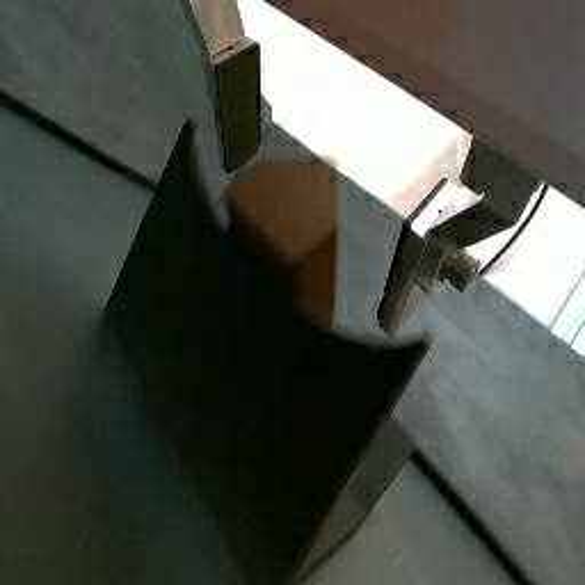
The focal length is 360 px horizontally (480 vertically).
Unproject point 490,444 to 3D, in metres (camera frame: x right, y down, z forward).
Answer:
(0.172, 0.094, 0.298)

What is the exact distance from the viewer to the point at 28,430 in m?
0.096

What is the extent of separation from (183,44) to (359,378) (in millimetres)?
447

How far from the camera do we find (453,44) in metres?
0.076

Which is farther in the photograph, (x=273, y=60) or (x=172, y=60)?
(x=273, y=60)

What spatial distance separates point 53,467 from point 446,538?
22.9cm

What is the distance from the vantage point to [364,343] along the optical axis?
9.9cm

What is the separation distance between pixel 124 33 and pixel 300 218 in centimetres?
35.4

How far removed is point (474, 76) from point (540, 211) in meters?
0.504

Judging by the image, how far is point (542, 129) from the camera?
70 millimetres

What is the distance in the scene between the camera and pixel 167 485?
0.114 m

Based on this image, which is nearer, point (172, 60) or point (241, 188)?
point (241, 188)

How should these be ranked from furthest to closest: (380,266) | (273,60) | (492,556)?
(273,60)
(380,266)
(492,556)

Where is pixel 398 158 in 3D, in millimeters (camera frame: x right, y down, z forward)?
(192, -174, 606)

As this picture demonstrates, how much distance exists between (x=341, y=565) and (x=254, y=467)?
0.187ft

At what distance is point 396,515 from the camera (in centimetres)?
20.5

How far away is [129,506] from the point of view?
3.92 inches

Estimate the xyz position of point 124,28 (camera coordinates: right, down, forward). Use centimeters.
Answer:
(-16.7, -20.8, 36.7)

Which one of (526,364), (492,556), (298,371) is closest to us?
(298,371)

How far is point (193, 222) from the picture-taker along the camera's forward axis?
139 mm

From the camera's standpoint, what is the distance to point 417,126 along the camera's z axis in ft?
1.967

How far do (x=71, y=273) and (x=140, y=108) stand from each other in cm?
25.7
